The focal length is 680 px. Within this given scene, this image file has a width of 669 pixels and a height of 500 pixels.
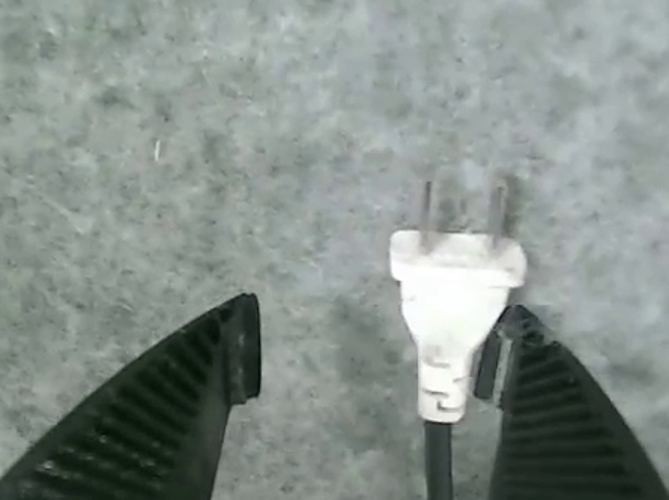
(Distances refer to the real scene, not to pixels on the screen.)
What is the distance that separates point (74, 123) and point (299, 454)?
9.6cm

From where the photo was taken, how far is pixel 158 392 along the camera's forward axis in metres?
0.102

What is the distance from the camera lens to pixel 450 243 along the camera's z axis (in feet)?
0.446

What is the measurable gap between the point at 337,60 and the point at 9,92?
0.077m

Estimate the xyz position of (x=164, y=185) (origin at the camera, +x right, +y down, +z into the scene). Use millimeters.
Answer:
(-38, -14, 149)

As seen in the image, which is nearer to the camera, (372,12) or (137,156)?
(372,12)

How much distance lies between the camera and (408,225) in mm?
137

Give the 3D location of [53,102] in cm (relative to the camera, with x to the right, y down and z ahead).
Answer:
(-6.2, -3.3, 14.7)

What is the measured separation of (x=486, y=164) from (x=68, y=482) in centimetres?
8.7

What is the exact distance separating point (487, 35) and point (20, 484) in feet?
0.323

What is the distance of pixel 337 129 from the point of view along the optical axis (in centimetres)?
13.2

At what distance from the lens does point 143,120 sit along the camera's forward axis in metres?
0.143

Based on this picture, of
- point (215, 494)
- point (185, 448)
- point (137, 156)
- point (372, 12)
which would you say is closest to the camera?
point (185, 448)

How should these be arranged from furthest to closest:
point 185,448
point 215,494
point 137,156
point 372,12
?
point 215,494 > point 137,156 > point 372,12 > point 185,448

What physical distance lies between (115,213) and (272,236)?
0.039 metres

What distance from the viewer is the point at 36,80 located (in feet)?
0.477

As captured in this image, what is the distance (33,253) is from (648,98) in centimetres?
14.1

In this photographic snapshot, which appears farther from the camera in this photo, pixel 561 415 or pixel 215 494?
pixel 215 494

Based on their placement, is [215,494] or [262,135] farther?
[215,494]

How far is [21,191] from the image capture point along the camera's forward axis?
0.160m

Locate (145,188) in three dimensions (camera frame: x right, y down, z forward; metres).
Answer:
(-0.043, -0.014, 0.150)

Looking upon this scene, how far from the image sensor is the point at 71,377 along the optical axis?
18.4cm

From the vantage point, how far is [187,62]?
0.441 feet
